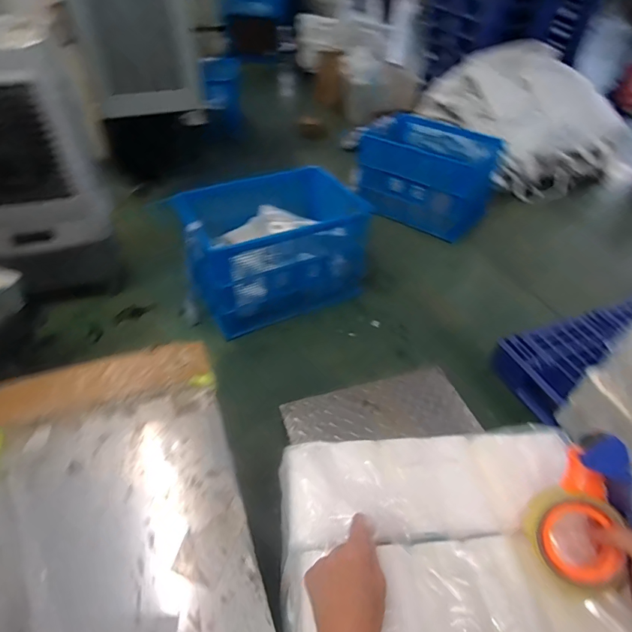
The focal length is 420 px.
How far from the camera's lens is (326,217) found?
2.333m

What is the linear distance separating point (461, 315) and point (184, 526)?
6.391 ft

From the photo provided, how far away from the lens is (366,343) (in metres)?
1.944

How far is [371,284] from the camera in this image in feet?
7.261

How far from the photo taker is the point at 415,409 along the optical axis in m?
1.122

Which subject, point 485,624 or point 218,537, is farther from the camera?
point 218,537

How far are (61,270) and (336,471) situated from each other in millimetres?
1945

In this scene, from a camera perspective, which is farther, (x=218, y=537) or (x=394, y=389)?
(x=394, y=389)

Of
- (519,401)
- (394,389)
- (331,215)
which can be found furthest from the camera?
(331,215)

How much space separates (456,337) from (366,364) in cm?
46.4

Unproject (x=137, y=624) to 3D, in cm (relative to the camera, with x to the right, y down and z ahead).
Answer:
(-22.2, 38.5, 52.4)

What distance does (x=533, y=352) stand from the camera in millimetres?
1696

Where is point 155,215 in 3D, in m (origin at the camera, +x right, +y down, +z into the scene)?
(-0.790, -0.494, 2.107)

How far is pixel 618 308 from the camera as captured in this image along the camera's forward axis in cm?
185.4

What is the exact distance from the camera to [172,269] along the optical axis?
86.49 inches

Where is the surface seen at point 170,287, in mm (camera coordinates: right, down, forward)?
(-759, -147, 2227)

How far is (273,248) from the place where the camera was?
6.401ft

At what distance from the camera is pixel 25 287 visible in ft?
6.258

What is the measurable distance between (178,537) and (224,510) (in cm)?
7.2

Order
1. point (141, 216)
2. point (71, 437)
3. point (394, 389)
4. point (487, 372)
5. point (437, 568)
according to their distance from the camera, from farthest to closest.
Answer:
point (141, 216) → point (487, 372) → point (394, 389) → point (71, 437) → point (437, 568)

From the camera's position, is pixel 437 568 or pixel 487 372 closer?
pixel 437 568

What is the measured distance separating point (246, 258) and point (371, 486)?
1.506 metres

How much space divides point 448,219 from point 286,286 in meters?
1.169
